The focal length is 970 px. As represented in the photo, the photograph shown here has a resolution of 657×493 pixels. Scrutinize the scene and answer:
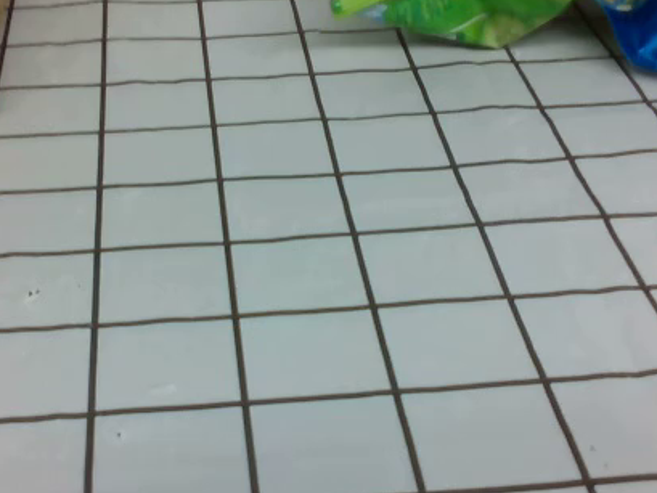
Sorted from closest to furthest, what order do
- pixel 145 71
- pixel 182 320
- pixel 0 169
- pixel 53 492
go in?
pixel 53 492 < pixel 182 320 < pixel 0 169 < pixel 145 71

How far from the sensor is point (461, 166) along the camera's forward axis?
42.7cm

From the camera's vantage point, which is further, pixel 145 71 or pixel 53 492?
pixel 145 71

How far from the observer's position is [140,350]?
0.329m

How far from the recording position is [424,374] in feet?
1.093

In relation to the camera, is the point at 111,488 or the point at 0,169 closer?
the point at 111,488

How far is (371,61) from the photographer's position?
0.486 metres

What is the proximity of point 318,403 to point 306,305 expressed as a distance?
0.152ft

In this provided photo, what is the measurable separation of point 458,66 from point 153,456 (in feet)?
0.891

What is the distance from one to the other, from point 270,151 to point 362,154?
4.0cm

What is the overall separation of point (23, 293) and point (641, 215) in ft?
0.812

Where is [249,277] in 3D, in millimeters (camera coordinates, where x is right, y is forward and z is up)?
(-29, 363, -11)

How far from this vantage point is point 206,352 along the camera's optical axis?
0.332 meters

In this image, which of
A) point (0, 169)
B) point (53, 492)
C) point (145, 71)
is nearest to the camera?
point (53, 492)

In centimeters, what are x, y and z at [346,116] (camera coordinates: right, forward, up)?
(0.8, 45.0, 5.9)

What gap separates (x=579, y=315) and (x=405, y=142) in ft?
0.389

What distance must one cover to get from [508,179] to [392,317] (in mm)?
102

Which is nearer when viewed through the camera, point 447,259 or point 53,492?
point 53,492

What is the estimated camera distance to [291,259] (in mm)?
372

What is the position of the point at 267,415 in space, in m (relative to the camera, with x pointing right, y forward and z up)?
(-0.020, 0.313, -0.055)

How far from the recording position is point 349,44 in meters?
0.498

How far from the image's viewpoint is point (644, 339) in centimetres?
35.5

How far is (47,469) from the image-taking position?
0.289m
